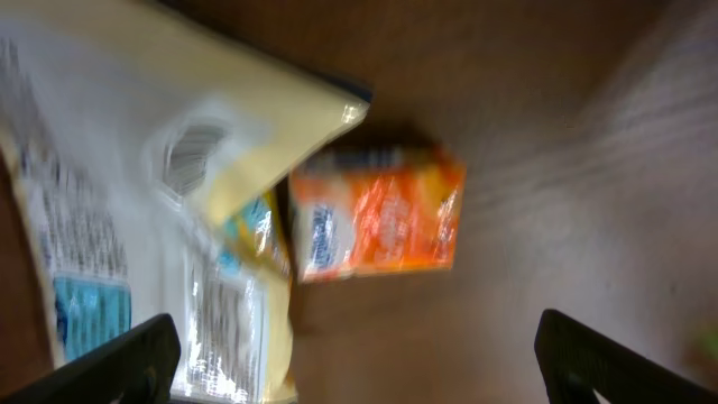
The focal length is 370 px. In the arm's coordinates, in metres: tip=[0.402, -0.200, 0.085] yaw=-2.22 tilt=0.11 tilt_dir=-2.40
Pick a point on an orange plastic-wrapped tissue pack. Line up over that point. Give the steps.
Orange plastic-wrapped tissue pack: pixel (377, 196)
Going straight down, the gripper lands at: (341, 215)
Offset right in the picture ≈ 0.015 m
Offset up in the picture ≈ 0.006 m
Picture right, in the arm's axes = (cos(yaw), sin(yaw)) = (cos(-2.22), sin(-2.22)) = (-0.605, -0.797)
Picture up, in the arm's axes = (-sin(yaw), cos(yaw)) = (0.797, -0.605)
Move = offset right × picture right + offset up × picture up = 0.015 × (-0.605, -0.797) + 0.006 × (0.797, -0.605) = (-0.004, -0.016) m
Goal = tip + move = (0.402, -0.200) + (-0.004, -0.016) = (0.398, -0.216) m
Distance to move = √((-0.004)² + (-0.016)²) = 0.016 m
Lined up before moving (within 0.02 m)? 0.016 < 0.02, so yes
